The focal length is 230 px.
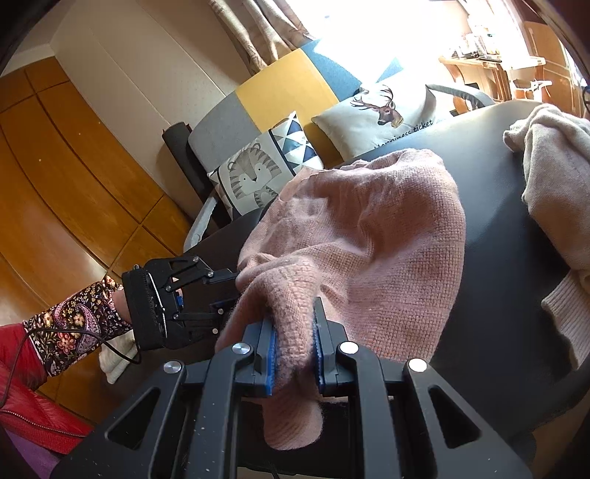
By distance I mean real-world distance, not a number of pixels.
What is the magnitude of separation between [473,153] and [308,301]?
0.40 metres

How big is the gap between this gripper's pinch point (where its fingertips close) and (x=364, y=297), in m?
0.11

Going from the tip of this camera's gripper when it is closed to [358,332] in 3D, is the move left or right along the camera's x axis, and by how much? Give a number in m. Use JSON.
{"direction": "right", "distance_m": 0.061}

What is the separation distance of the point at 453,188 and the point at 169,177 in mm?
1669

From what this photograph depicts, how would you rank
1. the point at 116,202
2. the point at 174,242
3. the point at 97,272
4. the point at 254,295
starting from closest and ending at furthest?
1. the point at 254,295
2. the point at 97,272
3. the point at 116,202
4. the point at 174,242

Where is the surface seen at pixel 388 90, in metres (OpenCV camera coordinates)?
(0.385, -0.605, 0.666)

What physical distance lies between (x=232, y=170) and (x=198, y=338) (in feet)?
2.83

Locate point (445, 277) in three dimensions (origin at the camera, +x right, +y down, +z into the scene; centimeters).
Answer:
(13.6, 2.8, 16.3)

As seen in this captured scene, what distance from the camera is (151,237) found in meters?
1.27

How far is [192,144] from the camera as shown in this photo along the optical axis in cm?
106.1

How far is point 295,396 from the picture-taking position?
93 mm

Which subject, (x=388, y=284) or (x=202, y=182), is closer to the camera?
(x=388, y=284)

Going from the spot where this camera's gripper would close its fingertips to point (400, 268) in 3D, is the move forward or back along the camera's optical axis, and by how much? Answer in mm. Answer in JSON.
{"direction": "forward", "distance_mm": 66}

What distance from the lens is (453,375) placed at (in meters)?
0.14

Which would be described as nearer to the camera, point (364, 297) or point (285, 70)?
point (364, 297)

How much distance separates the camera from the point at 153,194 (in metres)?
1.39

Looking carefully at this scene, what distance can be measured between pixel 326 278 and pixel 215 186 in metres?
0.94

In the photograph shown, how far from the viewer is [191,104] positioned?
1.07m

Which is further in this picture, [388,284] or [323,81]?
[323,81]

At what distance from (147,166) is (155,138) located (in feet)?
0.80

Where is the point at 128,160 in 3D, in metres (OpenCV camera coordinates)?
(-1.154, -0.612, 1.232)

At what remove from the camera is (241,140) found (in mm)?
981

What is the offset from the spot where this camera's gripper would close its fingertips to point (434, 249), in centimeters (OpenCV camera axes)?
(13.0, -3.4, 4.5)

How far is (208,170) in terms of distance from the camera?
1.10 meters

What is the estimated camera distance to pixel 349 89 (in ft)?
2.55

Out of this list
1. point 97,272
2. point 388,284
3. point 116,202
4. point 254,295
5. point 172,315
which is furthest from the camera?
point 116,202

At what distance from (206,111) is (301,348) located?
1.42 meters
